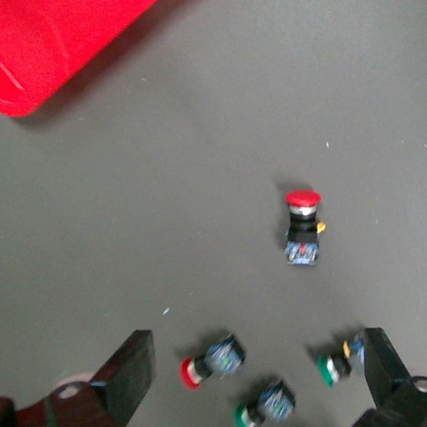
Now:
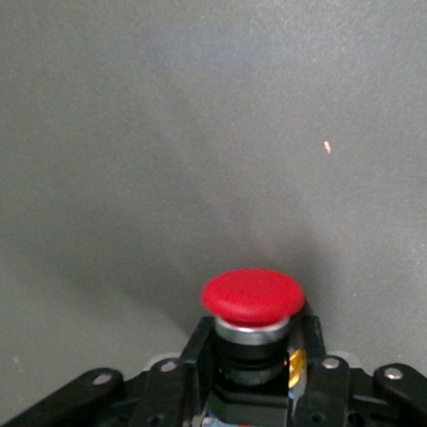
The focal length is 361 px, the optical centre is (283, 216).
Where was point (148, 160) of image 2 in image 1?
[258, 150]
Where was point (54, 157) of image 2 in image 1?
[219, 149]
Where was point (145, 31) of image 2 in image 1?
[258, 100]
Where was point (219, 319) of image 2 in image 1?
[291, 208]
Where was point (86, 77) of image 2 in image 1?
[234, 118]
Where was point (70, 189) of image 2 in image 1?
[225, 162]
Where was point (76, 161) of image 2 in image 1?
[228, 151]
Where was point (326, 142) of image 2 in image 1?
[327, 143]
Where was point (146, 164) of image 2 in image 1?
[257, 152]
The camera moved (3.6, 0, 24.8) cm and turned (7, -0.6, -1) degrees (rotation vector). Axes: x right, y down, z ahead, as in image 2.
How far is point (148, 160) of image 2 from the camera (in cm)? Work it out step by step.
Same point in image 1: (258, 150)
Lens distortion: small
Corrected for the turn = (258, 150) rotated by (-7, 0.6, 1) degrees = (263, 194)
Disparity in x = 263 - 148 = 115 px
Pixels from centre = 263 - 283 = -20 px
Depth = (focal length · move right - pixels from centre · move ahead) / disparity = (361 · 3.6 - (-20) · 24.8) / 115 = (1299.6 - (-496)) / 115 = 1795.6 / 115 = 15.6 cm
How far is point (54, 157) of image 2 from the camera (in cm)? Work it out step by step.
Same point in image 1: (219, 149)
Lens distortion: small
Corrected for the turn = (219, 149) rotated by (-7, 0.6, 1) degrees = (225, 193)
Disparity in x = 225 - 54 = 171 px
Pixels from centre = 225 - 283 = -58 px
Depth = (focal length · move right - pixels from centre · move ahead) / disparity = (361 · 3.6 - (-58) · 24.8) / 171 = (1299.6 - (-1438.4)) / 171 = 2738 / 171 = 16.0 cm
